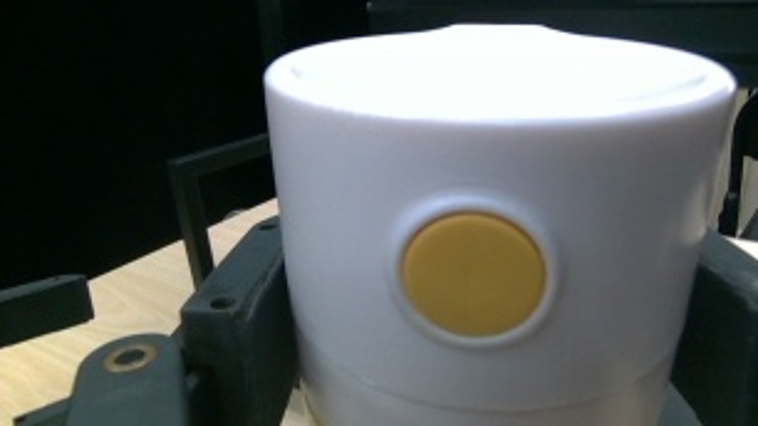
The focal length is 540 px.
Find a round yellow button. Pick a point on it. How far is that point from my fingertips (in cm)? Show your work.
Where the fingertips would meet: pixel (468, 244), depth ≈ 11.2 cm
Round yellow button: pixel (474, 273), depth ≈ 5.3 cm
Ahead = object depth - fingertip depth = 5.3 - 11.2 = -5.9 cm
Right of the fingertips ≈ -0.4 cm
Down from the fingertips ≈ -0.1 cm
Straight-line distance = √(ahead² + right² + down²) = √((-5.9)² + (-0.4)² + (-0.1)²) = 5.9 cm
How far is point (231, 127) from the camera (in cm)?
155.7
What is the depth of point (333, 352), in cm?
6.5
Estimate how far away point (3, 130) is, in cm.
104.7
